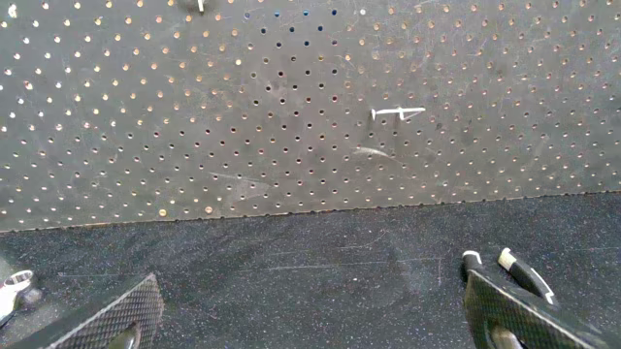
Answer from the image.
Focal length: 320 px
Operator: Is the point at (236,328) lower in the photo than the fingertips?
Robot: Yes.
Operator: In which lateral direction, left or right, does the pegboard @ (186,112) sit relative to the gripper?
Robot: Left, no doubt.
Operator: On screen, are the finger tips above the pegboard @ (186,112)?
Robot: No.
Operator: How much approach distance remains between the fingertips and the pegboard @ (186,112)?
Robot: 225 mm forward.
